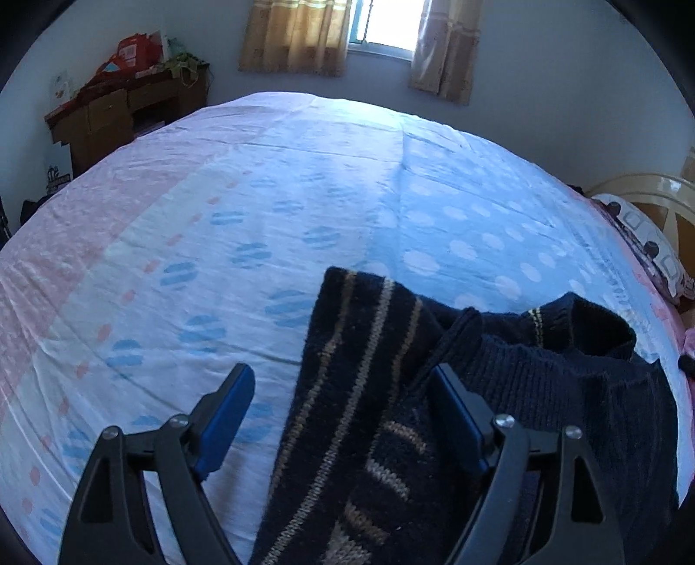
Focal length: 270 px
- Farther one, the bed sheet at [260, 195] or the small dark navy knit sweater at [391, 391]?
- the bed sheet
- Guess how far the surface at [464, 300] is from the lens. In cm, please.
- 17.8 centimetres
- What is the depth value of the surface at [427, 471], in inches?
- 3.0 inches
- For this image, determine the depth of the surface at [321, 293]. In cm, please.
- 12.3 centimetres
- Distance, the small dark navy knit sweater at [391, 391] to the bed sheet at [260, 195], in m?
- 0.207 metres
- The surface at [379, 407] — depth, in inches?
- 3.8 inches
